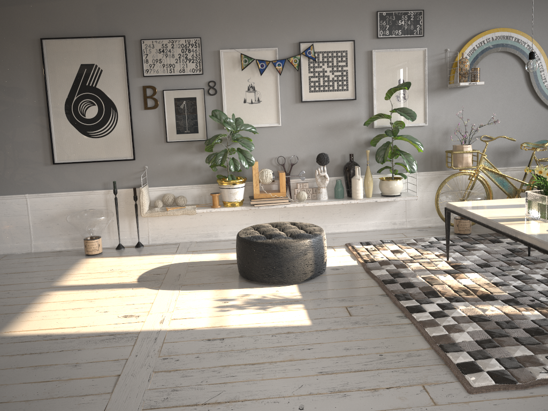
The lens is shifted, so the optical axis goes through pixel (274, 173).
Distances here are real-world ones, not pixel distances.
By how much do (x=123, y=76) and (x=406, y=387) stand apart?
3.83 meters

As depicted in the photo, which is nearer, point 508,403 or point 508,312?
point 508,403

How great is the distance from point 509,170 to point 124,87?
4.16 metres

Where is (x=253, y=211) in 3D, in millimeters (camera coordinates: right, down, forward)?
(-212, 401, 4995)

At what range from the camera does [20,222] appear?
15.8 feet

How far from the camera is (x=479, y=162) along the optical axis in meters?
4.92

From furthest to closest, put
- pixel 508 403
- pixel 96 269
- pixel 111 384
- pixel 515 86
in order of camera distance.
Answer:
1. pixel 515 86
2. pixel 96 269
3. pixel 111 384
4. pixel 508 403

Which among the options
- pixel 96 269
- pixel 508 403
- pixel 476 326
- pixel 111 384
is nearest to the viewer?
pixel 508 403

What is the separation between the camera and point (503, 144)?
5.13 metres

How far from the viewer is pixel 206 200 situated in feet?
16.2

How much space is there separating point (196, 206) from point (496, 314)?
2930 mm

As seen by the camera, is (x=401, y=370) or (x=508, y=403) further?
(x=401, y=370)

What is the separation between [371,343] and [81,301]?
211 cm

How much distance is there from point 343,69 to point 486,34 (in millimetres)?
1553

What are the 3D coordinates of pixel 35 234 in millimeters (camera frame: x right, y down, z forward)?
(-2440, 630, 4845)

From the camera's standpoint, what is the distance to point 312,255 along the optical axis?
3.57 meters

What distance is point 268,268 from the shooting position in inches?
138

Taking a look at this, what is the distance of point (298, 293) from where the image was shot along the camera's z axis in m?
3.37

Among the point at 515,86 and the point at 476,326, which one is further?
the point at 515,86

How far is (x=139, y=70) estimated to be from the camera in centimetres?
474

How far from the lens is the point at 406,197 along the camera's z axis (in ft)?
15.7

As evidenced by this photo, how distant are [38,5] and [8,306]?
2.89 meters

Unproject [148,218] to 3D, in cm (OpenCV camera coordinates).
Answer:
(-130, 47, 491)
